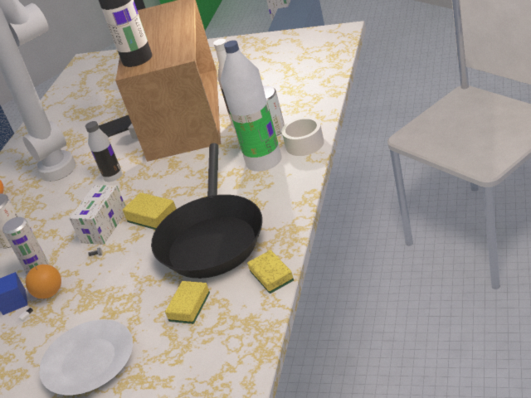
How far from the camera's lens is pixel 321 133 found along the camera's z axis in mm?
1900

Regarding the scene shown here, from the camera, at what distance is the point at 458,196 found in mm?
3115

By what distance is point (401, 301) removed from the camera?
2753 millimetres

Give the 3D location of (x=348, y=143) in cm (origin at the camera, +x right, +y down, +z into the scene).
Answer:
(36.7, -24.3, 357.0)

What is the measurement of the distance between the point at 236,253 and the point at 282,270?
14.5cm

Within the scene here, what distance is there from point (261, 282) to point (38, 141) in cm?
76.8

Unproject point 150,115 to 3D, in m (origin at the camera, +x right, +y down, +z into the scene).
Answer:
(-0.278, -0.202, 1.959)

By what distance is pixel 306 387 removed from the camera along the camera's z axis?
8.384ft

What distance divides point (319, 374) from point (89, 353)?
1.198m

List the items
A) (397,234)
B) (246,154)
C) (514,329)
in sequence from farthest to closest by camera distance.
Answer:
(397,234) > (514,329) > (246,154)

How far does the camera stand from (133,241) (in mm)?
1786

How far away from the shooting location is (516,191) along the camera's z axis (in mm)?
3060

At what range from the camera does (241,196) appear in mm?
1746

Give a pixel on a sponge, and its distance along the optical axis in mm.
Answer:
[148,210], 1800 mm

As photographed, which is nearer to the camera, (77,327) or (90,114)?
(77,327)

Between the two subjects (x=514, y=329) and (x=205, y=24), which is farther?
(x=205, y=24)

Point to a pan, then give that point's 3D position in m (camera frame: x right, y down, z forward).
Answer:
(208,231), at (-0.122, 0.071, 1.745)

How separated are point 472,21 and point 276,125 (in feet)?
3.387

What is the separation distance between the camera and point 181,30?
2.039 meters
